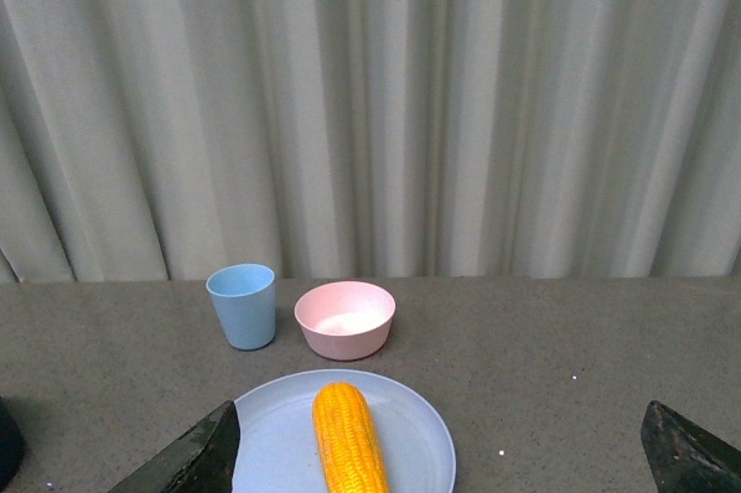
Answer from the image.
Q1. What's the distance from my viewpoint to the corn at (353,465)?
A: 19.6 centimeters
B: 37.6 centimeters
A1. B

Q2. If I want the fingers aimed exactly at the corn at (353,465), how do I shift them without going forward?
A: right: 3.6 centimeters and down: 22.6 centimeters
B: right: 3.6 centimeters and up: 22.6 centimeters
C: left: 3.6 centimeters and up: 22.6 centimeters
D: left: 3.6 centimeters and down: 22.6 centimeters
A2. D

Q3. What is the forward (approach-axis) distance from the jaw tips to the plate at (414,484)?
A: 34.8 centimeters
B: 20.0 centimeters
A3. B

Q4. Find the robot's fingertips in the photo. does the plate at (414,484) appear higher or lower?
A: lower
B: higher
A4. A

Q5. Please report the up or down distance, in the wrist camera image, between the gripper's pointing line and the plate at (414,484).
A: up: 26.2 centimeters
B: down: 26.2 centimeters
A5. B

